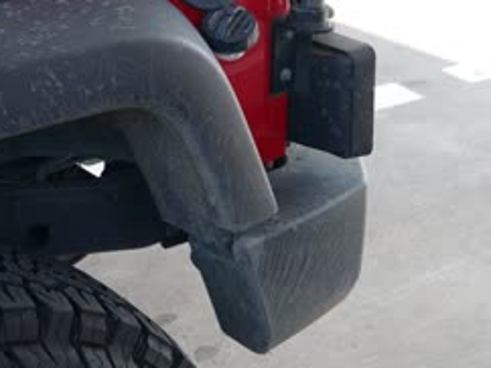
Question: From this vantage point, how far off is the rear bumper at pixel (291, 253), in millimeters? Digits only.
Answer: 2546

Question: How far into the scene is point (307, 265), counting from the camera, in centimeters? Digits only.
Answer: 257.7

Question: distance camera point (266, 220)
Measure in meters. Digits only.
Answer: 2.518

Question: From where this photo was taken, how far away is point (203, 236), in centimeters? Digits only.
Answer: 251.2

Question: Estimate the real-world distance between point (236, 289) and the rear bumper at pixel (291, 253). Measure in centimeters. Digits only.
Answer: 9.7

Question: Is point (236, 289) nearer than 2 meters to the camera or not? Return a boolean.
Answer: False

